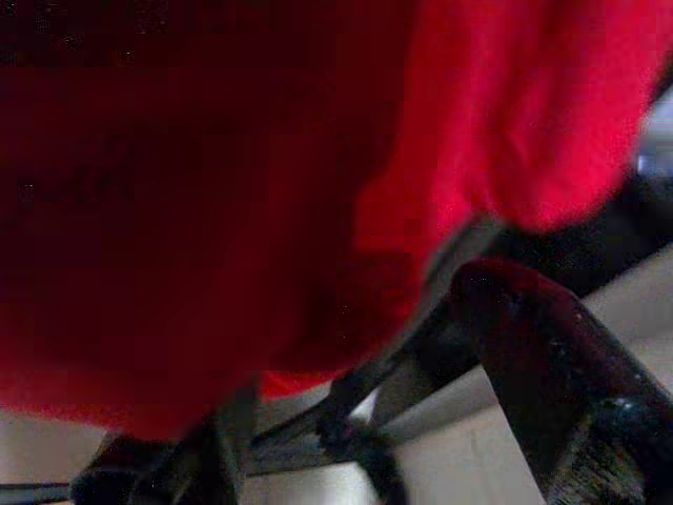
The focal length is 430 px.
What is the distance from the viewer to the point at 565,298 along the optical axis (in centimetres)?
7.3

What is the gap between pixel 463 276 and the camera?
0.094 meters

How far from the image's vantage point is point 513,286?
79 millimetres

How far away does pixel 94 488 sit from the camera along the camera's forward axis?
5.7cm

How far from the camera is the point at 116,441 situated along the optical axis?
6.1 cm

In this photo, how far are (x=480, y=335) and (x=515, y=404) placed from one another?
0.017 meters

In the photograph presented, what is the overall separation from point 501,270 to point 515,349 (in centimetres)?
1.6

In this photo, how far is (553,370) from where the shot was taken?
6.5 cm

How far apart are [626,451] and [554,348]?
0.052 ft

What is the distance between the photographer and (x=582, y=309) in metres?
0.071

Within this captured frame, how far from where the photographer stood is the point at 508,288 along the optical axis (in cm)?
8.0

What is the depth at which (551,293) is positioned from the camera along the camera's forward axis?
75 millimetres

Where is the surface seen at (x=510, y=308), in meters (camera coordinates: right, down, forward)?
(0.032, 0.011, 0.078)

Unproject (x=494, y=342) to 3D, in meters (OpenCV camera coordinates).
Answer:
(0.032, 0.019, 0.086)

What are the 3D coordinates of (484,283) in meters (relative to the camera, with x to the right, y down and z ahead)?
(0.030, 0.007, 0.087)

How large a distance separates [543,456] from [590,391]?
17 millimetres
